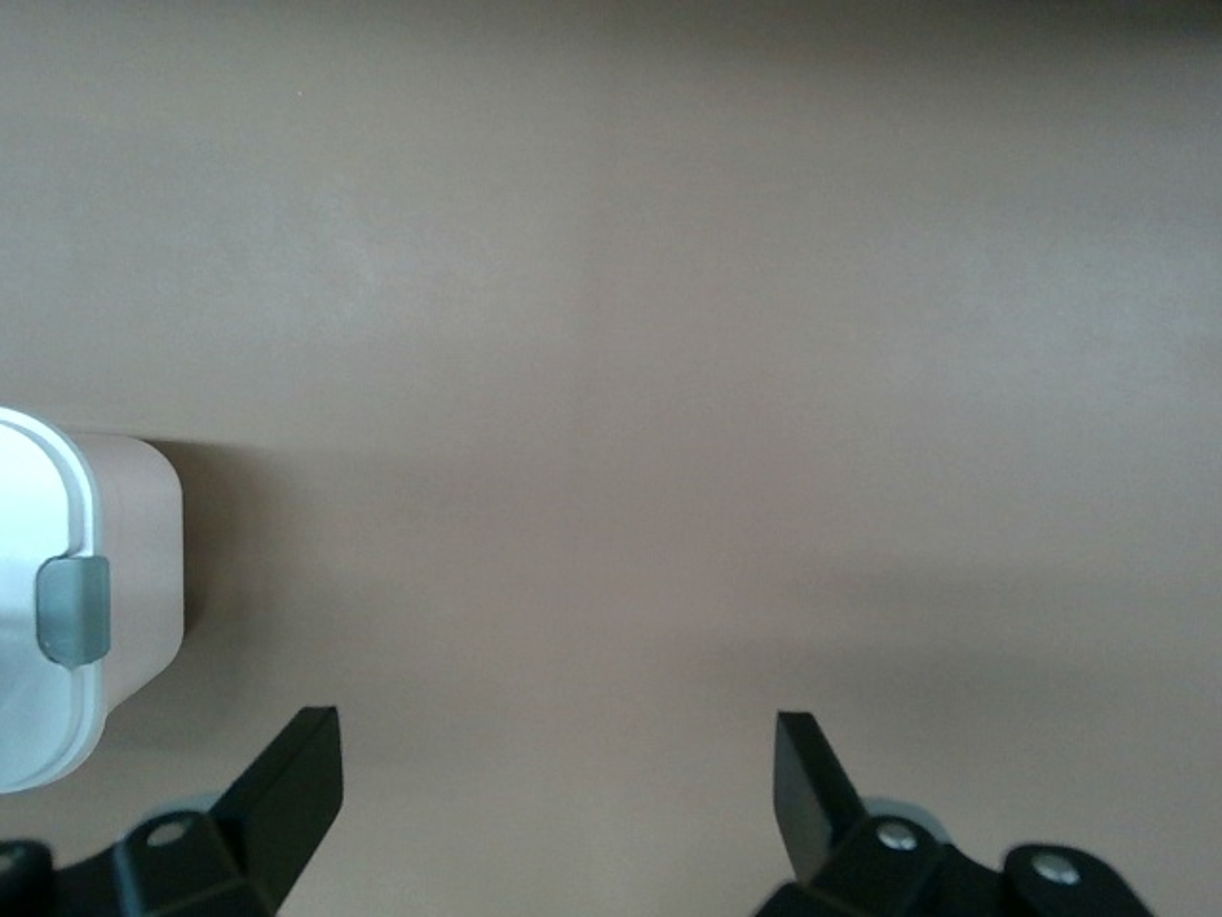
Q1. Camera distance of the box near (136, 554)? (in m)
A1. 0.499 m from the camera.

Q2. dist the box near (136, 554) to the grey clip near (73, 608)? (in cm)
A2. 8.0 cm

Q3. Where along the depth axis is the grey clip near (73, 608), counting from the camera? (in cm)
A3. It's 42.3 cm away.

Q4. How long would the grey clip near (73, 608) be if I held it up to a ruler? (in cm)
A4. close to 6.6 cm

